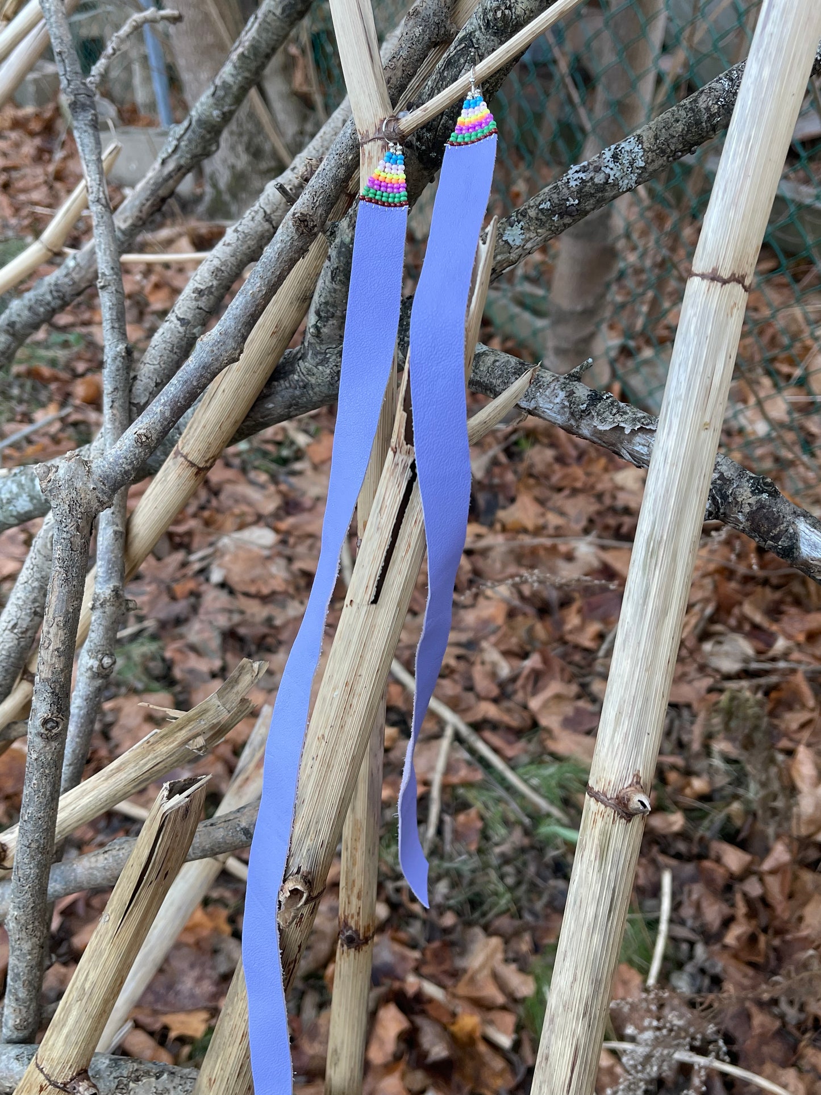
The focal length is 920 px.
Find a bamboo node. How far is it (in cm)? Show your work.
Position in the image: (624, 799)
Edges: (586, 793), (649, 803)
Apparent span = √((649 − 586)² + (803 − 793)²) = 64 px
Physical span ≈ 1.5 cm
Depth = focal length × physical span ÷ apparent span = 920 × 1.5 ÷ 64 = 21.6 cm
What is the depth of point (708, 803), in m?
0.607
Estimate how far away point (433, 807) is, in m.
0.602
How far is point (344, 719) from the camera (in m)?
0.239
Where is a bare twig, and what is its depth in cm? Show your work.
Position in the image: (478, 746)
Edges: (391, 662), (568, 823)
Apparent span = √((568 − 391)² + (823 − 662)²) = 239 px
Physical span ≈ 16.8 cm
Depth = focal length × physical span ÷ apparent span = 920 × 16.8 ÷ 239 = 64.7 cm
